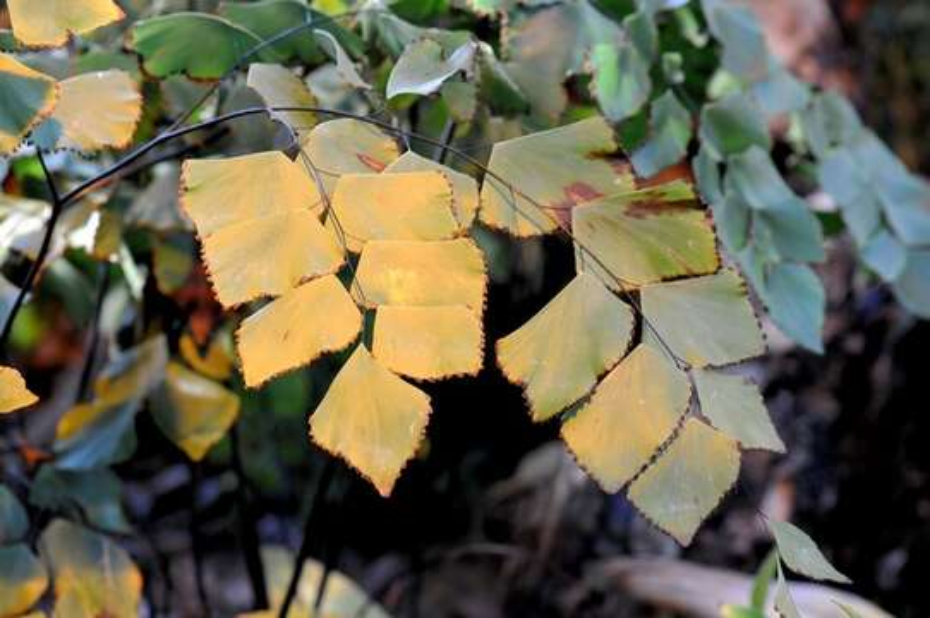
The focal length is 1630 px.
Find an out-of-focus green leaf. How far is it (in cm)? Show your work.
Pixel: (191, 45)
Edge pixels: (129, 43), (270, 54)
Size in pixels = √((270 - 129)² + (54 - 43)²) = 141 px
True size ≈ 4.4 cm
Depth = focal length × true size / size in pixels = 1630 × 4.4 / 141 = 50.9 cm
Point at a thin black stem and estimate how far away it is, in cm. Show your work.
Pixel: (247, 526)
Edge pixels: (234, 424), (261, 608)
Size in pixels = √((261 - 234)² + (608 - 424)²) = 186 px
True size ≈ 6.9 cm
Depth = focal length × true size / size in pixels = 1630 × 6.9 / 186 = 60.5 cm
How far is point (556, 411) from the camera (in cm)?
44.0
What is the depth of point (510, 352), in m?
0.45
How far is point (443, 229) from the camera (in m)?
0.44
